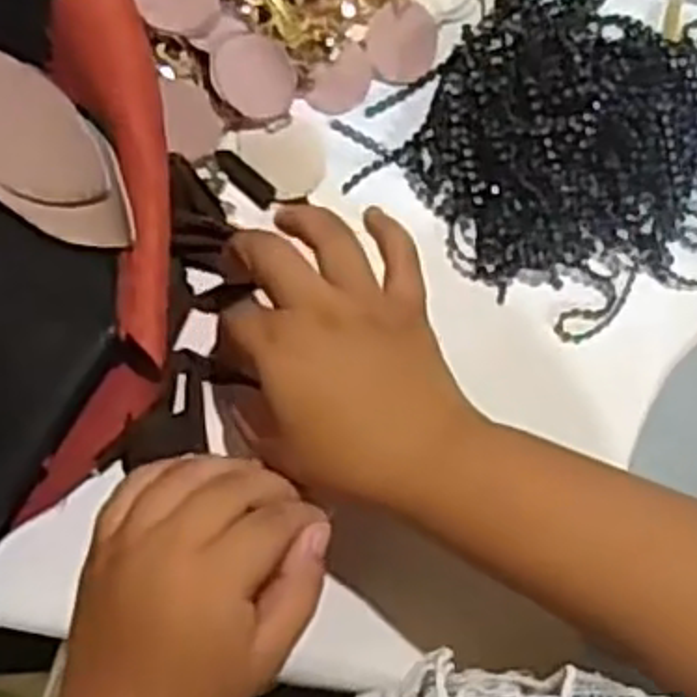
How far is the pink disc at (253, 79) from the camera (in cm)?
45.2
